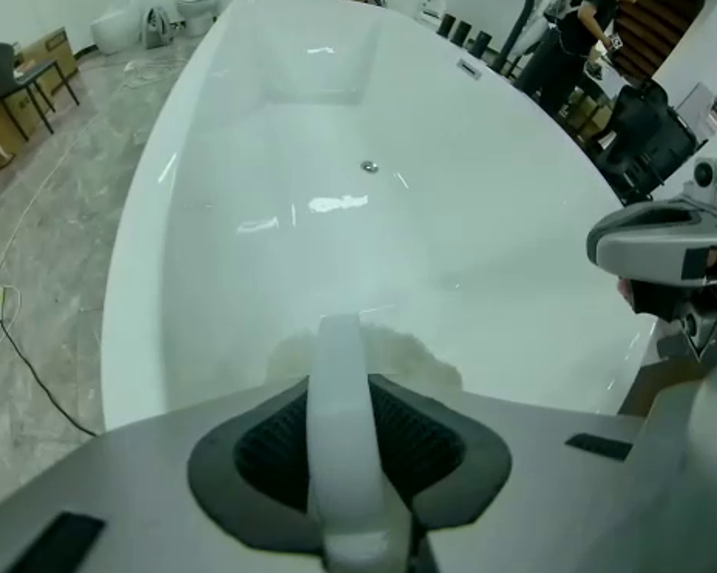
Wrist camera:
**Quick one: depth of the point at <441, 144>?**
65.7 centimetres

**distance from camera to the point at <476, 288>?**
60.2 centimetres

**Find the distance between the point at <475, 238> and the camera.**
63.1 centimetres

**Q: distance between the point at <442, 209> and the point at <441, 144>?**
21.4 centimetres

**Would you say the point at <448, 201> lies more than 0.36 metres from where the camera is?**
yes

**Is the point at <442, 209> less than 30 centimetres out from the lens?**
no

